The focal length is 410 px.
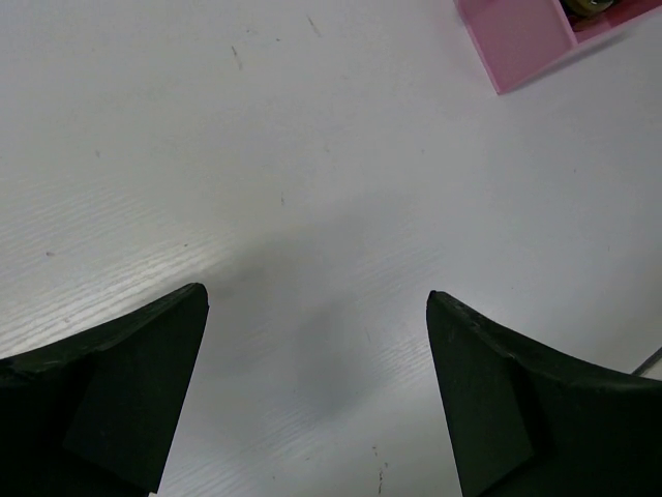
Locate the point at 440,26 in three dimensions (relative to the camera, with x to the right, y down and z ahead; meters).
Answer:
(0.090, -0.186, 0.331)

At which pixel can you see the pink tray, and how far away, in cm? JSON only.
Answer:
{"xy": [517, 35], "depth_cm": 30.9}

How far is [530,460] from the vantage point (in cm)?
7.3

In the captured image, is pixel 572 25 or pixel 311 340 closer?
pixel 311 340

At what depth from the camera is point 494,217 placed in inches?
13.04

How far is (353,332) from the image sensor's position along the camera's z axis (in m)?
0.282

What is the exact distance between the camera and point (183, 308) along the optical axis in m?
0.130

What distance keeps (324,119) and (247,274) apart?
0.122 meters

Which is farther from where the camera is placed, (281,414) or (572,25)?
(572,25)

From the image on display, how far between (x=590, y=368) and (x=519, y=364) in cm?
1.4

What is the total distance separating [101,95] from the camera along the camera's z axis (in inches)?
9.54

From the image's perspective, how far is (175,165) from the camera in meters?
0.253

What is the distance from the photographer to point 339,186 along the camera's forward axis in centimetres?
28.8

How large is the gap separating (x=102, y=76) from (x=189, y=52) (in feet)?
0.181

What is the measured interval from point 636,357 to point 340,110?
34.8cm

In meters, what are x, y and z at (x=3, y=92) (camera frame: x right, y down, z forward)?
(-0.184, -0.090, 0.226)

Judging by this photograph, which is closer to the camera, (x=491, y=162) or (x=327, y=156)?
(x=327, y=156)

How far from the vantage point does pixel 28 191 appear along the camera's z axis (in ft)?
0.741
